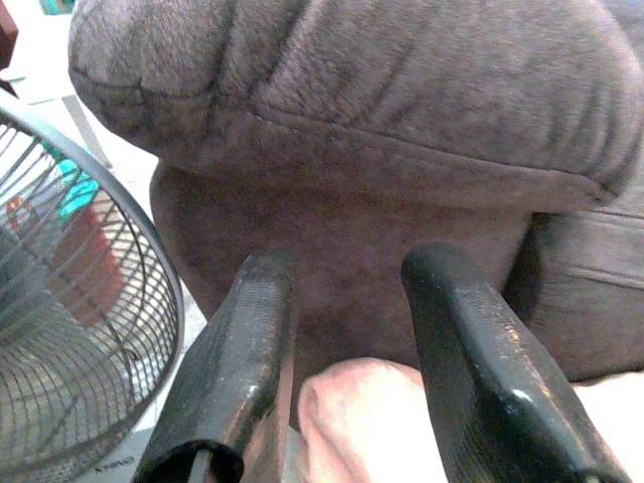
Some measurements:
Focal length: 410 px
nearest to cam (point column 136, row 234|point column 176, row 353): Point column 136, row 234
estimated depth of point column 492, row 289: 0.074 m
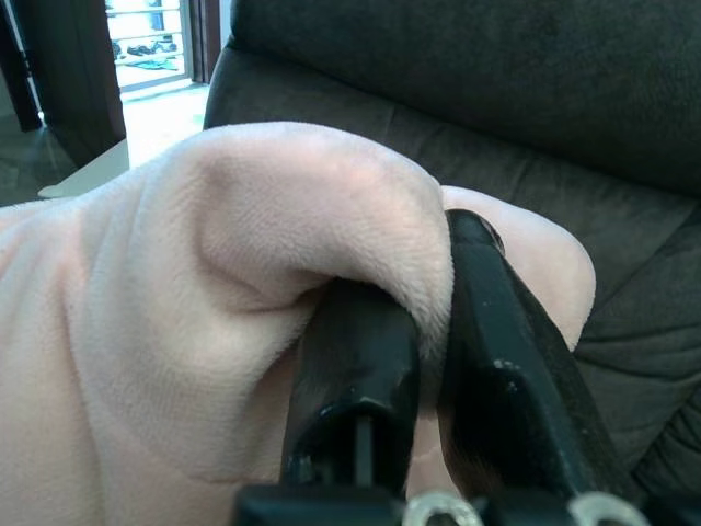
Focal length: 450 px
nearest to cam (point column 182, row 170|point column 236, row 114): Point column 182, row 170
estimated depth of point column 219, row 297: 0.068 m
